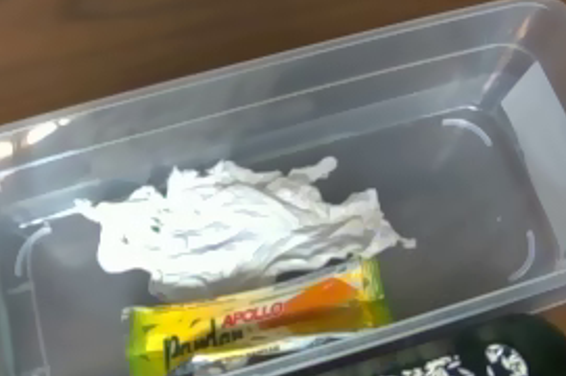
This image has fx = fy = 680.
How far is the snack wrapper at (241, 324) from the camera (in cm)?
34.9
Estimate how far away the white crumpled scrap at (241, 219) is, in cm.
37.7
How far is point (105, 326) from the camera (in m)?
0.363
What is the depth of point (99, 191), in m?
0.374
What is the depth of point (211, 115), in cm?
34.2
